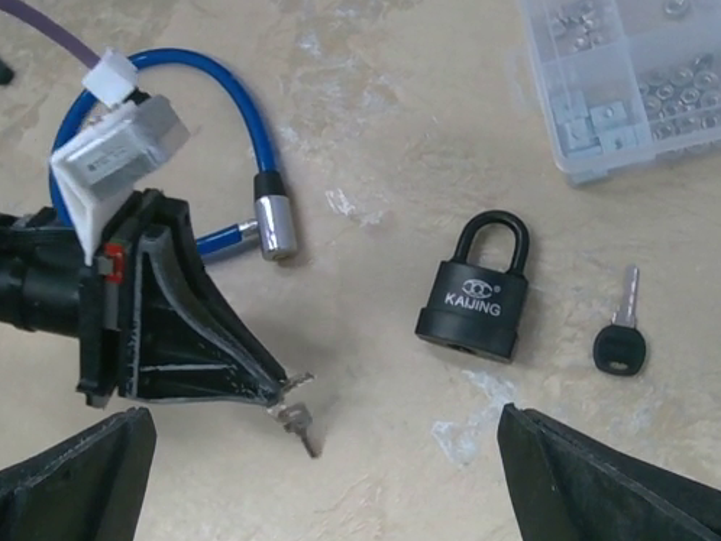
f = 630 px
Determine whether the black padlock is narrower than 0.073 metres.

Yes

Give the depth of the black padlock relative to the camera. Report lengths in metres. A rough figure will do.

0.36 metres

How far is the small key near <620, 349> from me, looking through this camera in metres? A rough figure will do.

0.35 metres

